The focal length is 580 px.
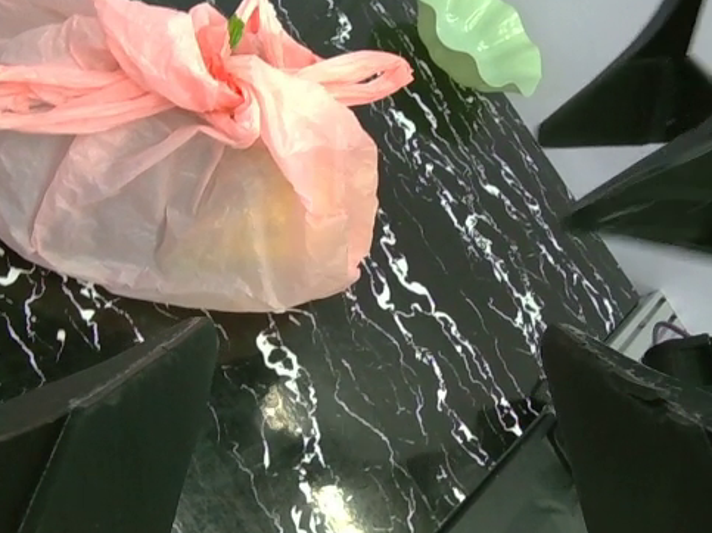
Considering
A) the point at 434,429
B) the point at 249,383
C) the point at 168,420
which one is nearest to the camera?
the point at 168,420

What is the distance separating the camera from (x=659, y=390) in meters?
0.099

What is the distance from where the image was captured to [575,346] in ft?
0.423

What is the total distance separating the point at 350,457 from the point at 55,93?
0.312 meters

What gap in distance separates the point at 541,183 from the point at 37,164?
0.646 meters

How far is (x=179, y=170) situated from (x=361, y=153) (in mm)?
112

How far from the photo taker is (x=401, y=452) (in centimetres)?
46.8

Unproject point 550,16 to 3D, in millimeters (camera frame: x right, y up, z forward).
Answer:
(288, 369, 825)

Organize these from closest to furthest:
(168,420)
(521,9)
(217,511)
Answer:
(168,420) → (217,511) → (521,9)

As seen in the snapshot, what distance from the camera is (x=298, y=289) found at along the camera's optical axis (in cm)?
39.4

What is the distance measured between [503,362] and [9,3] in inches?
19.61

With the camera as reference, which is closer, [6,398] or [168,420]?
[168,420]

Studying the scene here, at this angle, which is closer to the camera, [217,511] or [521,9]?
[217,511]

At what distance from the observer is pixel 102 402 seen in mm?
96

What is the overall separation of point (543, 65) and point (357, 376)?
61.6 centimetres

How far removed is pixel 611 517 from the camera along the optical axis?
10.8 cm

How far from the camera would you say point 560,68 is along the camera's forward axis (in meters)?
0.839

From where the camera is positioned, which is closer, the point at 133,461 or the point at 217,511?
the point at 133,461

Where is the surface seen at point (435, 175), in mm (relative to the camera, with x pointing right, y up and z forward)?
(93, 105, 660)

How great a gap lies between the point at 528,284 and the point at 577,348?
0.561 metres

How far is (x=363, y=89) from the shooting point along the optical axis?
1.178 feet

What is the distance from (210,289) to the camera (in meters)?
0.391

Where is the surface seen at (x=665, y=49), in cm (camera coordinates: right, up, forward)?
(16.5, 11.6, 29.5)
